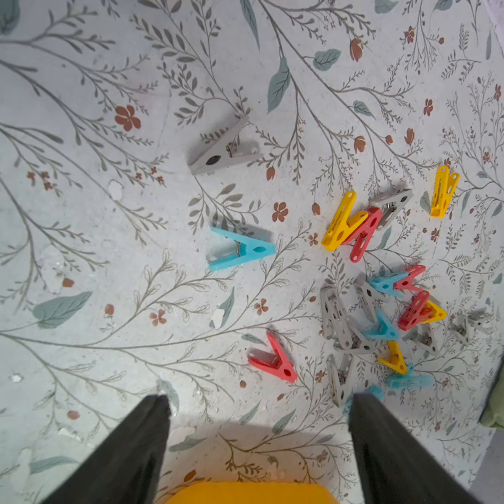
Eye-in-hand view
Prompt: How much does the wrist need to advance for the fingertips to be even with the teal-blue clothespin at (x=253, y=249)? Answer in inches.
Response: Close to 5.5 in.

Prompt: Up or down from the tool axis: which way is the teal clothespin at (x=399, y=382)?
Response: You'd move down.

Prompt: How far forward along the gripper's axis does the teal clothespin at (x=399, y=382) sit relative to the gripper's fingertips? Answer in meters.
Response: 0.186 m more.

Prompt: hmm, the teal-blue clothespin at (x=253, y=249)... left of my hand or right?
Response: Left for the teal-blue clothespin at (x=253, y=249).

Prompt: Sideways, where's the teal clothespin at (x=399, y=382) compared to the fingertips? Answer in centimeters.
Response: 17.0 cm right, more or less.

